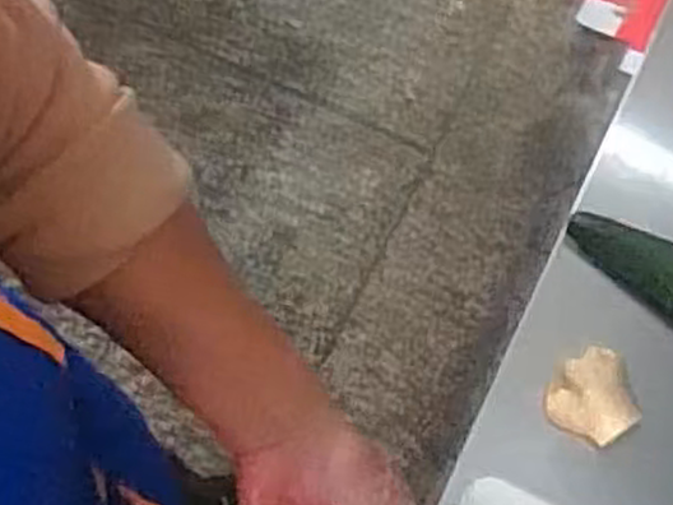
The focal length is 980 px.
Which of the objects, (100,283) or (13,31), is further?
(100,283)

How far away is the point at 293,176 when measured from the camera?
1.481 m

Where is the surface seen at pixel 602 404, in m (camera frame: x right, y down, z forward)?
(0.140, 0.080, 0.506)

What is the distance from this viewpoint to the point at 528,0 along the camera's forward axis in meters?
1.499

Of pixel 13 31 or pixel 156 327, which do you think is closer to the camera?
pixel 13 31

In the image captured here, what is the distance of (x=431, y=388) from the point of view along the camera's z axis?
4.436 ft

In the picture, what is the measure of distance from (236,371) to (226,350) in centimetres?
1.2

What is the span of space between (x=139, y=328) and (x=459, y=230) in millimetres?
990

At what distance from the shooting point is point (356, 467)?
46.2cm

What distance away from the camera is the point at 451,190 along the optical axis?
4.713 ft

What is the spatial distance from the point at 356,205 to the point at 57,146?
40.85 inches

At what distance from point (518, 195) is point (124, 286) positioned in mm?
1034

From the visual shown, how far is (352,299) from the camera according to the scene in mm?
1401

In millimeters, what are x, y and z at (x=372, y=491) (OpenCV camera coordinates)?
(17, 110, 451)

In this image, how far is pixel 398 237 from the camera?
1.422 metres

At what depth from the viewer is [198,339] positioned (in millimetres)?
466

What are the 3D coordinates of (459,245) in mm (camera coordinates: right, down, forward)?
(179, -10, 1404)

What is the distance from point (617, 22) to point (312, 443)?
1.154m

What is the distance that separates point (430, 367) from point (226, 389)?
0.907m

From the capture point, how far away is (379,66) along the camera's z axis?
4.981ft
